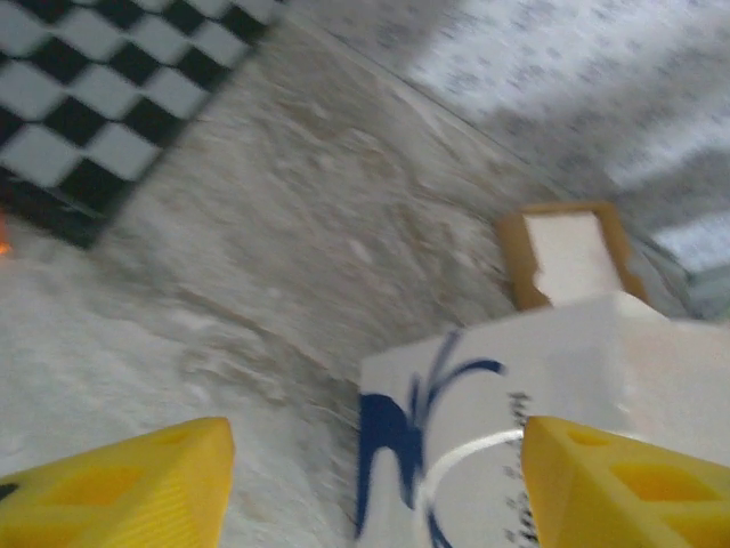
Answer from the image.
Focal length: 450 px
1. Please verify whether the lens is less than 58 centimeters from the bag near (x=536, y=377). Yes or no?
yes
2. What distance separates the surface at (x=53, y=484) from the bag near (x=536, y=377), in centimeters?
24.9
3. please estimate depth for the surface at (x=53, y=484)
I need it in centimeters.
6.4
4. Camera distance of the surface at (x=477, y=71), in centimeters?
60.6
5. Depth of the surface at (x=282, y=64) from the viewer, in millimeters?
529
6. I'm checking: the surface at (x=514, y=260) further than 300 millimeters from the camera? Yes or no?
yes
